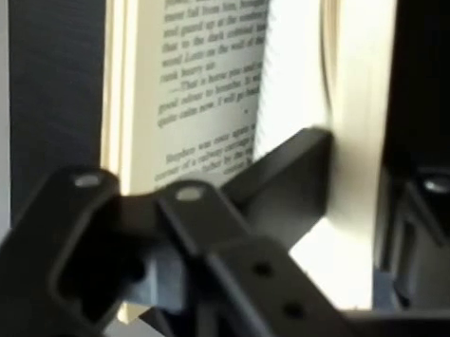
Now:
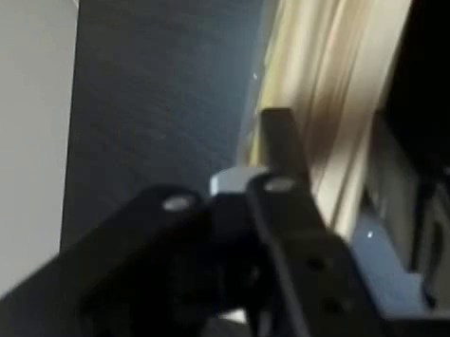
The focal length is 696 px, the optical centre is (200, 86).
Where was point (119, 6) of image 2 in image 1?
out of view
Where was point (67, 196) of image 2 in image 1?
[13, 131]
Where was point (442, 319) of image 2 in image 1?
on the gripper
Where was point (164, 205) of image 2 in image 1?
on the gripper
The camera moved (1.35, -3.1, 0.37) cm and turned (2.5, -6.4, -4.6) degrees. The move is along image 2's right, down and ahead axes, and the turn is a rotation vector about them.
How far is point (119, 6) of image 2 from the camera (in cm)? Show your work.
In image 1: out of view, so can't triangulate
Estimated depth ≈ 39.3 cm
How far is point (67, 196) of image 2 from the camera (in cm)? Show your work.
In image 1: (13, 131)
Lens distortion: small
Corrected for the turn = (13, 131) rotated by (-2.5, 6.4, 4.6) degrees = (90, 148)
Parallax in y = 148 - 196 = -48 px
Pixels from centre = 148 - 86 = 62 px
Depth = (focal length * move down - pixels from centre * move ahead) / parallax = (696 * (-3.1) - 62 * 0.37) / (-48) = (-2157.6 - 22.94) / (-48) = -2180.54 / (-48) = 45.4 cm
